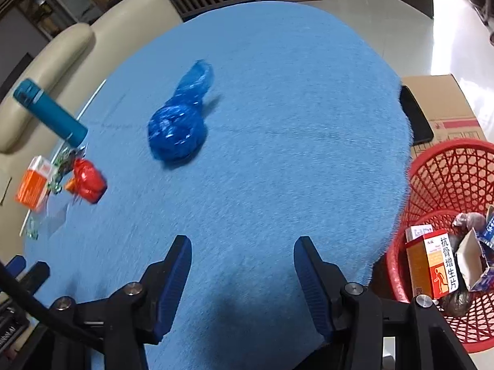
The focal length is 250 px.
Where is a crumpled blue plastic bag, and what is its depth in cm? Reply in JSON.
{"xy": [177, 129], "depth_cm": 27.6}
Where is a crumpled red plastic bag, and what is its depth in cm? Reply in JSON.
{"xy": [87, 181], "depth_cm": 34.8}
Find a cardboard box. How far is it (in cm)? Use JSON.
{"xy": [442, 108], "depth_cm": 36.4}
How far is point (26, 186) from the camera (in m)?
0.436
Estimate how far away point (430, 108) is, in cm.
37.6
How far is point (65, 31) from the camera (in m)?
0.619
